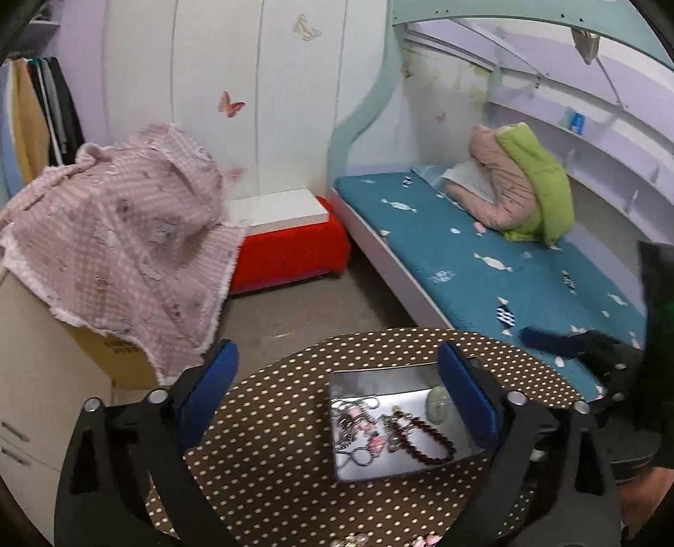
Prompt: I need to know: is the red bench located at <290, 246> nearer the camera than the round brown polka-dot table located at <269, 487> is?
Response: no

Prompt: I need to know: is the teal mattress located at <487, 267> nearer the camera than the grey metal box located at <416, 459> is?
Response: no

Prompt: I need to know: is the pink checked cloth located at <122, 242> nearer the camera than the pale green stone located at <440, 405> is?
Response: no

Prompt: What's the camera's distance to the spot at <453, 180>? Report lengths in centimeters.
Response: 123.4 centimeters

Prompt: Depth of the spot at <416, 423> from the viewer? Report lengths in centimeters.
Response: 22.8 centimeters

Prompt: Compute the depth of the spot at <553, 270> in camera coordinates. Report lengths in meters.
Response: 0.917 meters

